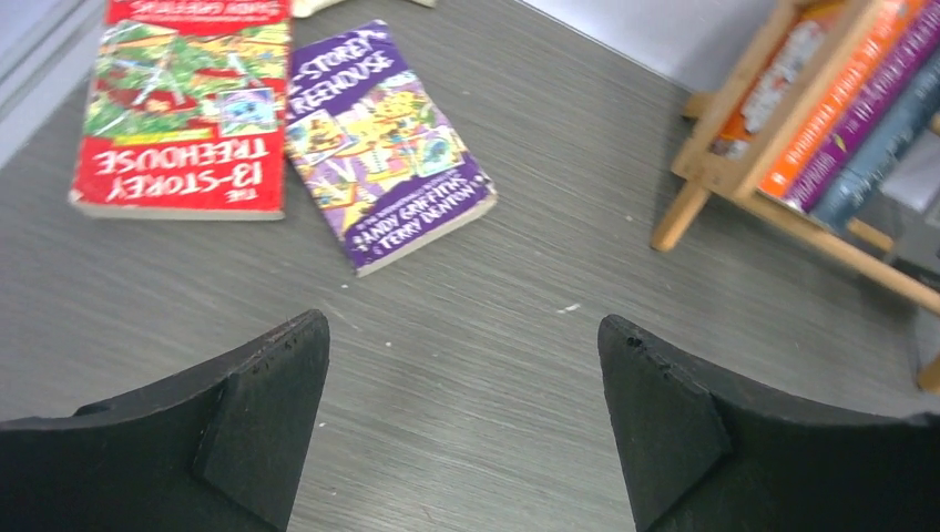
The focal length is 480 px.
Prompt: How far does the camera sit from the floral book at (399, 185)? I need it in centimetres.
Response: 38.5 cm

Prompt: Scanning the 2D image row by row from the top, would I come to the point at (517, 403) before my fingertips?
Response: no

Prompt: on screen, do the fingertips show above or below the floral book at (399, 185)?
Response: below

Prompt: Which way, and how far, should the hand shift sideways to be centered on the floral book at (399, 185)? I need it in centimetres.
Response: left 5.4 cm

